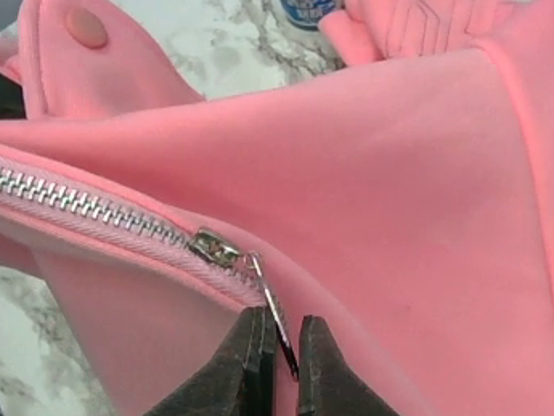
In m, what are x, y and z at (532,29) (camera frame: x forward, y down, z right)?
(0.304, -0.087, 0.125)

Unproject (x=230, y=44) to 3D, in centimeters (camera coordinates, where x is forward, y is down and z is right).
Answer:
(52.3, -13.2, -3.7)

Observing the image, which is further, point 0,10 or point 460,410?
point 0,10

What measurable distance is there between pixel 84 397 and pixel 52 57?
26.6 cm

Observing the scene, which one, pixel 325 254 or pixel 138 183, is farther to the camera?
pixel 325 254

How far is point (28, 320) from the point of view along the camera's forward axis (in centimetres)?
44.7

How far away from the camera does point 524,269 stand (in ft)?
0.85

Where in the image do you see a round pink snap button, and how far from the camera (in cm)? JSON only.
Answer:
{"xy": [85, 26], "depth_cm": 22.2}

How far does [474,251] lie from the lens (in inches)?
10.03

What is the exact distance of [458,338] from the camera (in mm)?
250

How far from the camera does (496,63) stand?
279mm

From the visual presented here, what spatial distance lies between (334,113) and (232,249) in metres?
0.09

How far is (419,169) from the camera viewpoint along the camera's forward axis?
0.24 metres

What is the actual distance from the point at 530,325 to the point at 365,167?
0.10 meters

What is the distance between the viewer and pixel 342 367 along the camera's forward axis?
106 mm

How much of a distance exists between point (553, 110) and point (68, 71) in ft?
0.67

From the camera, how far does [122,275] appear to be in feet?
0.60
